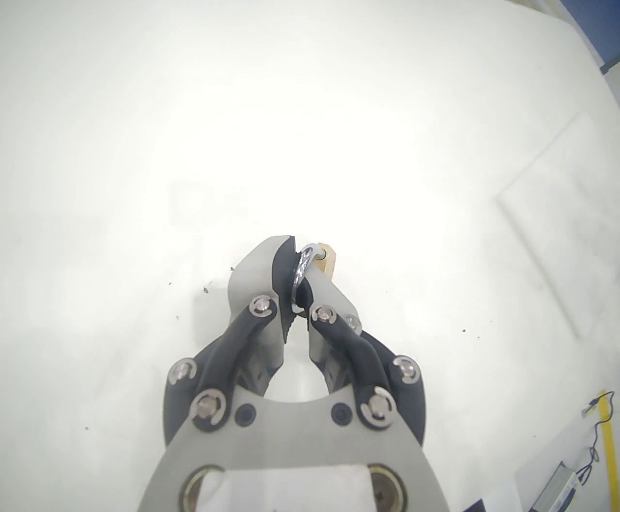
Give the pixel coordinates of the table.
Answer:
(339, 120)

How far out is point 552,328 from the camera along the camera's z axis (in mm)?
414

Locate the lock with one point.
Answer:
(330, 258)
